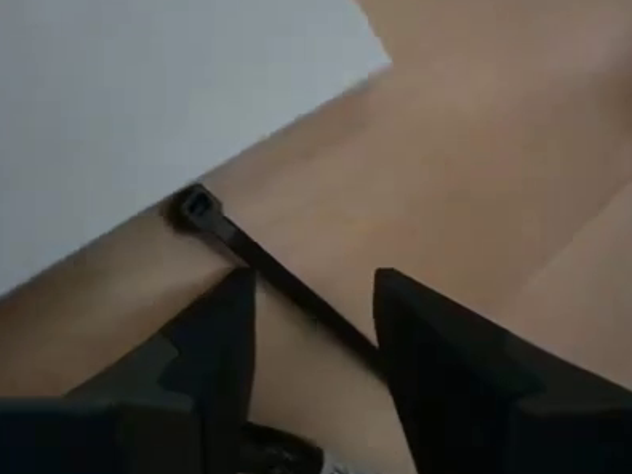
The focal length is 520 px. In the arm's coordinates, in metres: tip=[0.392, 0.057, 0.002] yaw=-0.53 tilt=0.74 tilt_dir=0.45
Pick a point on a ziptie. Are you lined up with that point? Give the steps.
Ziptie: pixel (271, 274)
Where the gripper would land, going straight down: (314, 291)
Offset right in the image ≈ -0.010 m
Offset up in the image ≈ 0.003 m
Image right, in the arm's axes = (cos(yaw), sin(yaw)) = (cos(-0.53), sin(-0.53)) = (0.863, -0.506)
Image up, in the arm's axes = (-sin(yaw), cos(yaw)) = (0.506, 0.863)
Move = offset right * image right + offset up * image up = -0.010 * (0.863, -0.506) + 0.003 * (0.506, 0.863) = (-0.007, 0.008) m
Target = tip + move = (0.392, 0.057) + (-0.007, 0.008) = (0.385, 0.065) m
Length of the move = sqrt((-0.007)^2 + 0.008^2) = 0.011 m
Lined up (within 0.02 m)? 0.011 < 0.02, so yes
